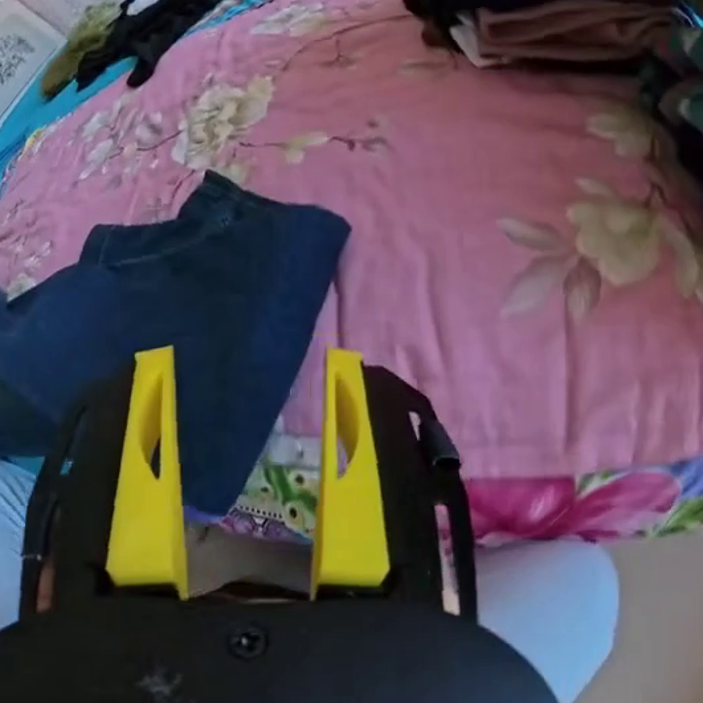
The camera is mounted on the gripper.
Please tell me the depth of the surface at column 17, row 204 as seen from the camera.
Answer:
0.515 m
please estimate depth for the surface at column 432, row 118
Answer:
0.298 m
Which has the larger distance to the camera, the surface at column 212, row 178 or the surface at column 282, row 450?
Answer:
the surface at column 212, row 178
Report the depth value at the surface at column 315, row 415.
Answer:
0.247 m
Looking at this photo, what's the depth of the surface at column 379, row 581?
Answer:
0.061 m
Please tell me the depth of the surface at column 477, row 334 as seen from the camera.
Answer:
0.231 m
